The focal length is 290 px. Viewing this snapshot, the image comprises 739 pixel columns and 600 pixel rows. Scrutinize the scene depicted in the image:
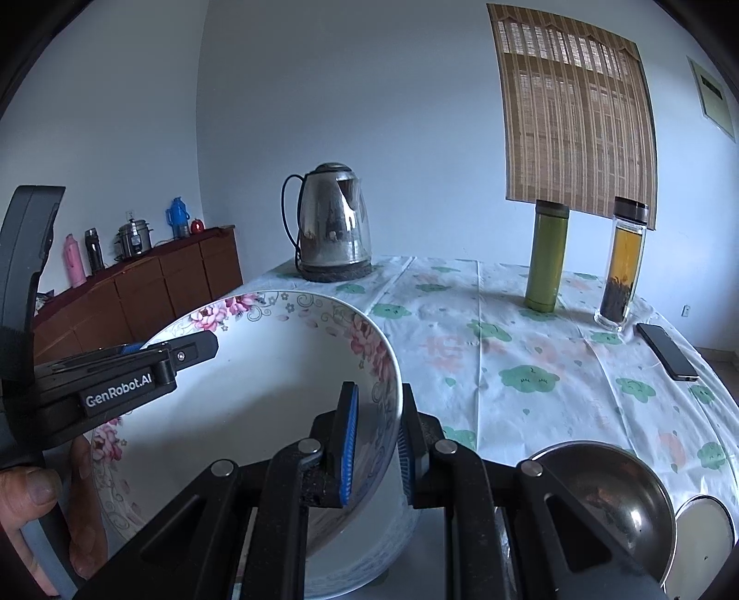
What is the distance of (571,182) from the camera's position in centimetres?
129.9

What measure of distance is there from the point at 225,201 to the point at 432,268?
226.8 cm

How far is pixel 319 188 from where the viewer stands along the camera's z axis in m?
0.534

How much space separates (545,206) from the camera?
0.362 meters

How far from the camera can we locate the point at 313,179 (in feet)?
1.755

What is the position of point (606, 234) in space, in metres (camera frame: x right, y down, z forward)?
(1.528, -0.546, 1.320)

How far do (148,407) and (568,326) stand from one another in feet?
1.696

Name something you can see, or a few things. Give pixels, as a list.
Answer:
- steel bowl (614,499)

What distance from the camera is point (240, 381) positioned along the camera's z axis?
16.5 cm

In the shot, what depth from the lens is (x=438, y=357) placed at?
1.072 ft

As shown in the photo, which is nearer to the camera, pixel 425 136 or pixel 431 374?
pixel 431 374

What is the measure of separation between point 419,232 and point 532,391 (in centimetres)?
163.1

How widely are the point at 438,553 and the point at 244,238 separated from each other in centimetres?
254.7

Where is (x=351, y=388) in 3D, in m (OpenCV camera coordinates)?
(-0.008, 0.028, 0.110)

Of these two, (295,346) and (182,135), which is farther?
(182,135)

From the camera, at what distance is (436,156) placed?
1.500 metres

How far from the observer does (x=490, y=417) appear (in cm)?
23.5

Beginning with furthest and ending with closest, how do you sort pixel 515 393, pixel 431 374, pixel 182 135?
pixel 182 135 > pixel 431 374 > pixel 515 393
